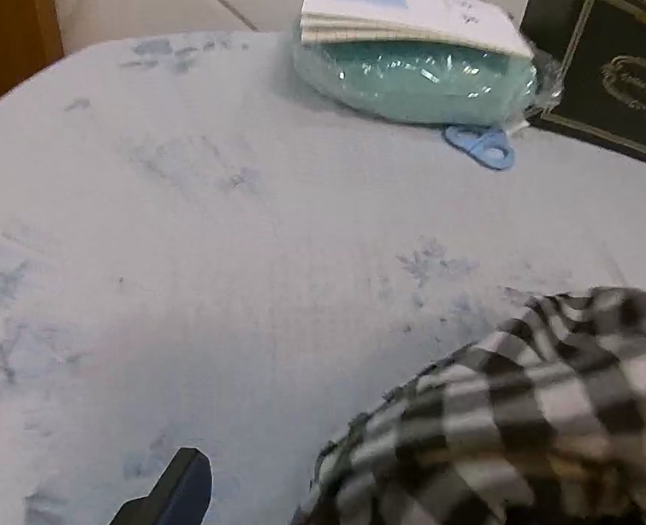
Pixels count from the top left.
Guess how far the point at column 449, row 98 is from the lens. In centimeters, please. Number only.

37.0

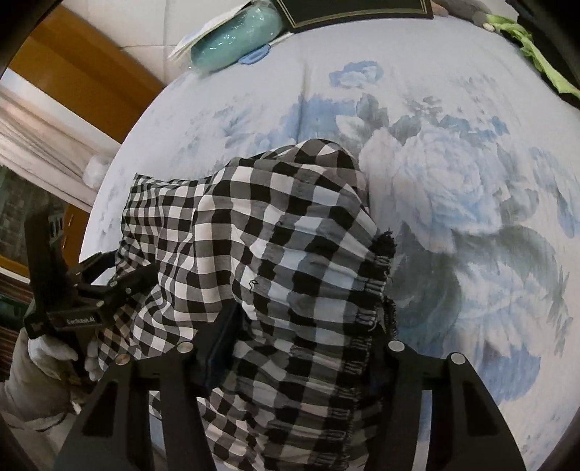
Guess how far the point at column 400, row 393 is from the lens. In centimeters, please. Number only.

5.1

